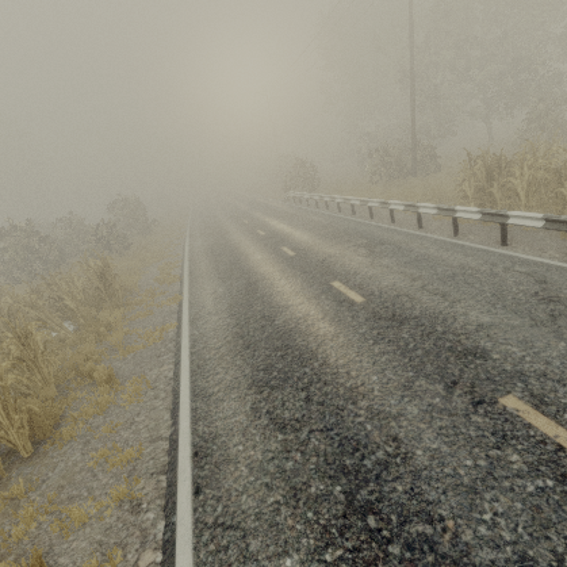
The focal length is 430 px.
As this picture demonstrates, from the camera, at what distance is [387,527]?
3438mm

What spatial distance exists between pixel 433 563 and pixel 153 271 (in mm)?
18009

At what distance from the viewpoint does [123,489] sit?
4.95 metres

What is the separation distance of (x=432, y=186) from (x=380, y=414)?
18193mm

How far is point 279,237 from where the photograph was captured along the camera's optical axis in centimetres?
1798

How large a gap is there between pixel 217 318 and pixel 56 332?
640 centimetres

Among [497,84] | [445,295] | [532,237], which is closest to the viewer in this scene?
[445,295]

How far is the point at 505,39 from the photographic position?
27.7 m

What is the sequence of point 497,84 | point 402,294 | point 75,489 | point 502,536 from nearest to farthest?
point 502,536, point 75,489, point 402,294, point 497,84

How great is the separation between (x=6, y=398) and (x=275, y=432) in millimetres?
4210

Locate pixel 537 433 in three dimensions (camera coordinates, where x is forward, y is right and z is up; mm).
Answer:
(4029, 2405, -1438)

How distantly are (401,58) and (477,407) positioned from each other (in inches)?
1262

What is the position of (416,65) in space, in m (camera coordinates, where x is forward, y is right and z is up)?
(29.25, 8.42, 13.68)

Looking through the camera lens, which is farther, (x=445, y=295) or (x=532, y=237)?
(x=532, y=237)

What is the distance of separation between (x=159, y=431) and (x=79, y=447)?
1.32 m

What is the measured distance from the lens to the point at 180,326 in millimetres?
10362

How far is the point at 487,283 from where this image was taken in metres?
8.03

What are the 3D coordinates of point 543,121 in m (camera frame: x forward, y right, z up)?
(24.44, 13.89, 8.53)

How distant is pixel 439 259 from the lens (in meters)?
10.2

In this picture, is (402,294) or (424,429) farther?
(402,294)

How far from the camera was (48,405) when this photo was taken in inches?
300

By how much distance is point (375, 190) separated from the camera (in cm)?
2360

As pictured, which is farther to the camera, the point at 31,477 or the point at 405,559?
the point at 31,477
